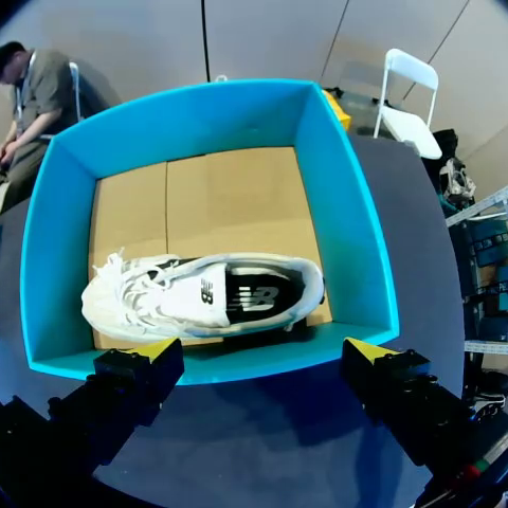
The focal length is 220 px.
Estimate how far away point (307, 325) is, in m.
0.28
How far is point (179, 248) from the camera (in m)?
0.29
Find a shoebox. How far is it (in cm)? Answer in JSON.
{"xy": [224, 147], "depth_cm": 31.7}
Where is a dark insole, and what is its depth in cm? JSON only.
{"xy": [255, 296], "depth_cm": 24.4}
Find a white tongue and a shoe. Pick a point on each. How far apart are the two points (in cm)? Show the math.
White tongue: at (195, 298), depth ≈ 18.1 cm
Shoe: at (222, 295), depth ≈ 17.6 cm
Gap in the image plane ≈ 2.5 cm
Depth gap = 18.1 - 17.6 = 0.5 cm
Straight-line distance = √(gap in the image plane² + depth gap²) = √(2.5² + 0.5²) = 2.5 cm
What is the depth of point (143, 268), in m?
0.20
